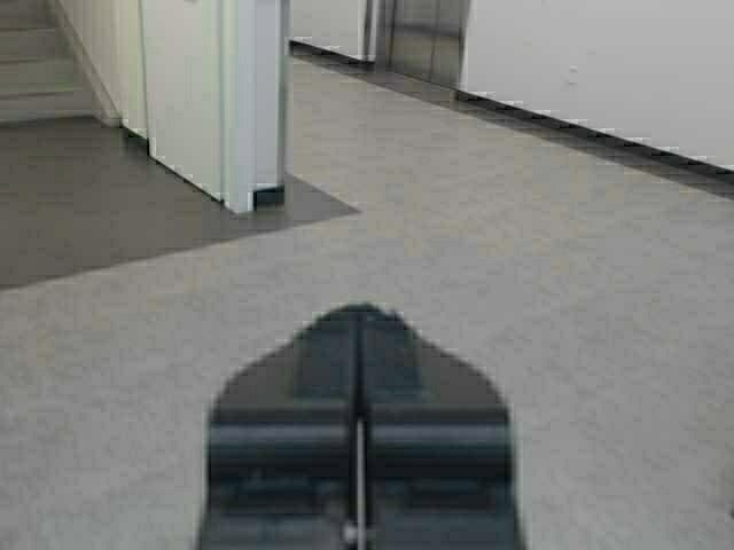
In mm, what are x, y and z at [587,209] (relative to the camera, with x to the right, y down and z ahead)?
(1055, -407, 3662)

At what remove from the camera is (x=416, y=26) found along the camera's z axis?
6418 mm

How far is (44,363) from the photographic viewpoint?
7.092 feet

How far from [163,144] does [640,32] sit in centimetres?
300.2

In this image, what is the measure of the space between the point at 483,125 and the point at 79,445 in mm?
3743

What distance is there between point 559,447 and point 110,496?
3.653 ft

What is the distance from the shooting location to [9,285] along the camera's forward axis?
100.82 inches

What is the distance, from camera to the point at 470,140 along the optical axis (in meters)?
4.629

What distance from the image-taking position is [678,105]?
463.2 centimetres

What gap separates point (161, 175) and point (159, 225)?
23.82 inches

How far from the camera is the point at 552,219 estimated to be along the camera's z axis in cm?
349.3

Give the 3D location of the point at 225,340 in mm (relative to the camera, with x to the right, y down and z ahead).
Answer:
(-443, 147, 2341)

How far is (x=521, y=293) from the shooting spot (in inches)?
109.22

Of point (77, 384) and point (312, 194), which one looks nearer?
point (77, 384)

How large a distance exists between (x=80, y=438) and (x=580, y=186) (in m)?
2.918

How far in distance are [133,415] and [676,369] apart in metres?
1.625

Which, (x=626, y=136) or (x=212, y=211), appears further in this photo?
(x=626, y=136)

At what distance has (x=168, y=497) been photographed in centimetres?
171.9

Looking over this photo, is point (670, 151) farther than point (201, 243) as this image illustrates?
Yes

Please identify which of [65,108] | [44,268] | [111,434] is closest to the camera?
[111,434]

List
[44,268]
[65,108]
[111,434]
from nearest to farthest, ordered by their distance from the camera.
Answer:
[111,434], [44,268], [65,108]

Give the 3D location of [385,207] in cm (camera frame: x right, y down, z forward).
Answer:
(7.7, -39.1, 346.8)

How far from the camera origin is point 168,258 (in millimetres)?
2833
